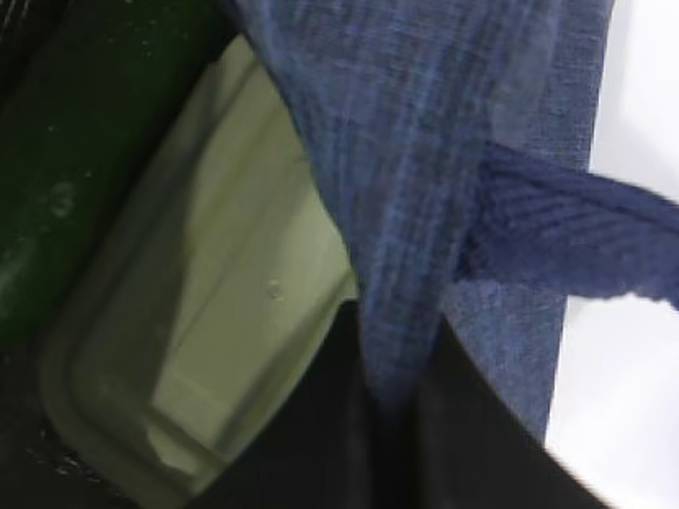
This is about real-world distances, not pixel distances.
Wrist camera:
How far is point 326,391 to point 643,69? It comes to 21.6 centimeters.
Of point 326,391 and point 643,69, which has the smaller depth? Point 326,391, I think.
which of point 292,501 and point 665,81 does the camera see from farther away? Point 665,81 sits farther back.
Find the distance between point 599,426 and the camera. Maybe 27.3 centimeters.
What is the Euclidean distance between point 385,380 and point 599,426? Roughly 20.0 centimeters.
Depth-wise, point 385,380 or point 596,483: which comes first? The nearer one is point 385,380.
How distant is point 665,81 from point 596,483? Estimated: 13.8 centimeters.
